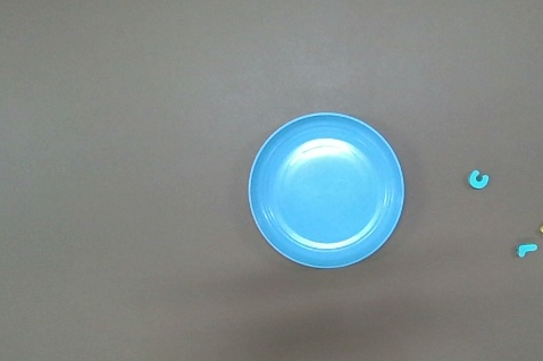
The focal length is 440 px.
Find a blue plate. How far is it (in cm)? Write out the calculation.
Pixel: (326, 182)
Edges: (326, 112), (326, 267)
Size in pixels = 267 - 112 = 155 px
Physical size ≈ 19.7 cm
Distance = focal length * physical size / size in pixels = 440 * 19.7 / 155 = 55.9 cm
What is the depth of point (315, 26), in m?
0.549
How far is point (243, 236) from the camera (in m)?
0.591
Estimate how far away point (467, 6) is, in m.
0.549
